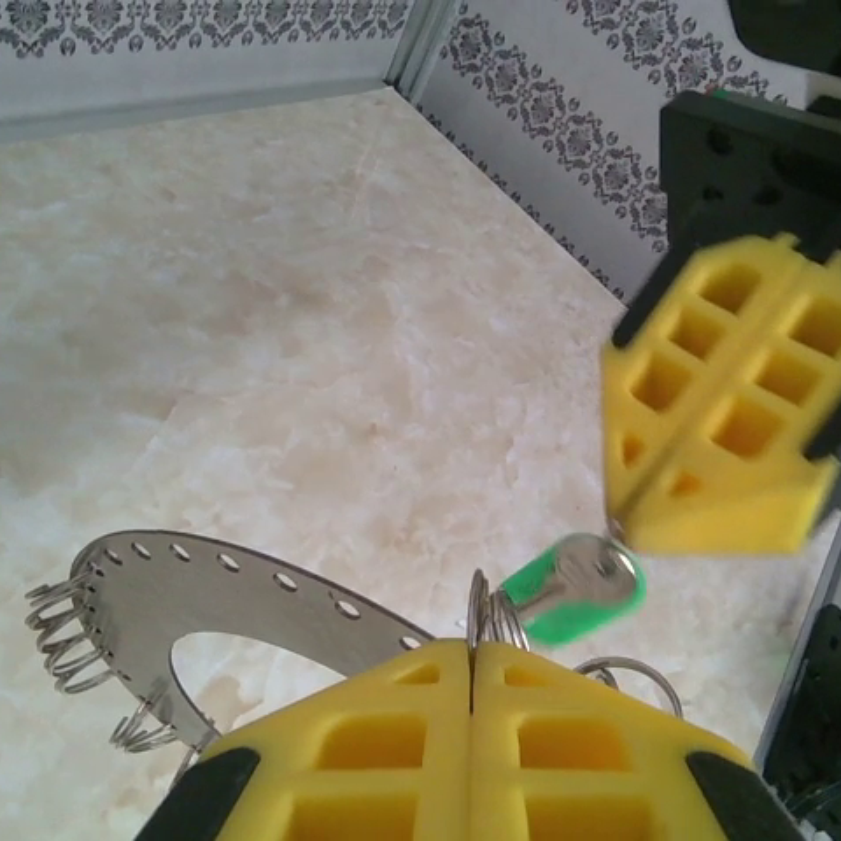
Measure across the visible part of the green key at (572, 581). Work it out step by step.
True size ~ 2.0 cm
Edges: (553, 546), (597, 626)
Size in the image = sqrt((597 - 553)**2 + (626 - 546)**2) = 91 px
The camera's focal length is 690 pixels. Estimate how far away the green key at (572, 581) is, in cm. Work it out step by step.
Distance = focal length * true size / size in the image = 690 * 2.0 / 91 = 15.2 cm
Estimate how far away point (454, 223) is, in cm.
71.7
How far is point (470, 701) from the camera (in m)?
0.074
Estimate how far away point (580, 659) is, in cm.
47.3
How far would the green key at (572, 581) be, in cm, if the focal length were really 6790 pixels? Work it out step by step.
Distance = focal length * true size / size in the image = 6790 * 2.0 / 91 = 149.2 cm
